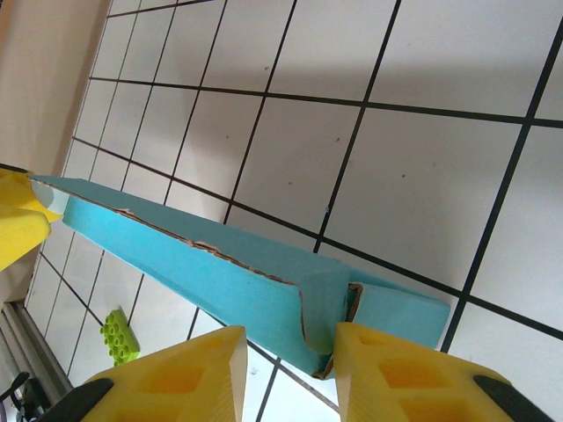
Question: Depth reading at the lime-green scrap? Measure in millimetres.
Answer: Roughly 370 millimeters.

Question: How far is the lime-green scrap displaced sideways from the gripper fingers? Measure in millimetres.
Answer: Something like 174 millimeters left.

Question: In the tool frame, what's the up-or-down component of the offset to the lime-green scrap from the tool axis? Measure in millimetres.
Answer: Estimate: 216 millimeters down.

